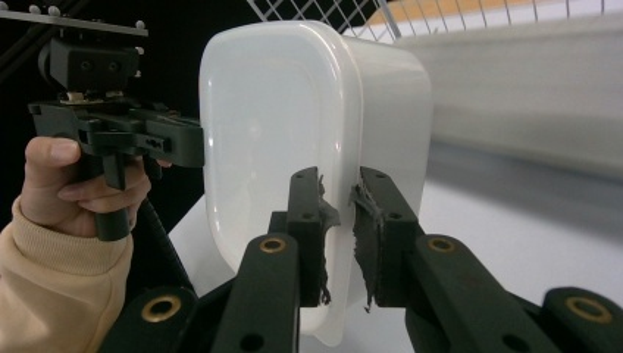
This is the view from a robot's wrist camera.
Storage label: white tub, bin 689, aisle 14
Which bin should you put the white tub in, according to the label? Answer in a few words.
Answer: Bin 689
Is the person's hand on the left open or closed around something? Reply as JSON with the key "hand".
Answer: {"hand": "closed"}
Depth of point (231, 61) from the viewer?
Answer: 6.0 inches
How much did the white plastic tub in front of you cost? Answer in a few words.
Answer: Can't tell from the photo.
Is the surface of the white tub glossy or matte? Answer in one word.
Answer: Glossy
What's the camera's distance to point (479, 30)?
Answer: 13.9 inches
please estimate depth for the tub at (309, 147)
Answer: 4.4 inches
Roughly how far is the tub at (309, 147) from point (338, 277) in the actual scene?
Answer: 1.7 inches
